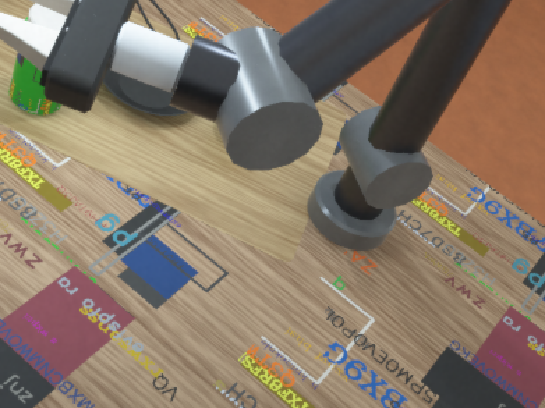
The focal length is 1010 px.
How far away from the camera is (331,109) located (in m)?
1.430

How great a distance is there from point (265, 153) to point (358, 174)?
0.356m

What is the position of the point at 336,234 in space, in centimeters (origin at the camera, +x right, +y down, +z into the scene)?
(7.8, 3.7, 123.9)

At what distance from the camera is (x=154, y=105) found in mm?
1298

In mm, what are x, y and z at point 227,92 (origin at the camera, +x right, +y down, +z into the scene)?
(-37, -92, 828)

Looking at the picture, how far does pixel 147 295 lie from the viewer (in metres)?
1.096

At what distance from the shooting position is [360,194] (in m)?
1.219

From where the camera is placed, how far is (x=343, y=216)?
4.065 ft

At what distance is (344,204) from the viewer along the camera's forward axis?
4.064 ft

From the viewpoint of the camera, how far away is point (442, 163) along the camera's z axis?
1437mm

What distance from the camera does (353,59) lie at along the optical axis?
0.864 meters

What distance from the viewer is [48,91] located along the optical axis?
31.56 inches

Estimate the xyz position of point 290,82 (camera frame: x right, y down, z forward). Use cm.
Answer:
(1.5, -9.9, 82.4)
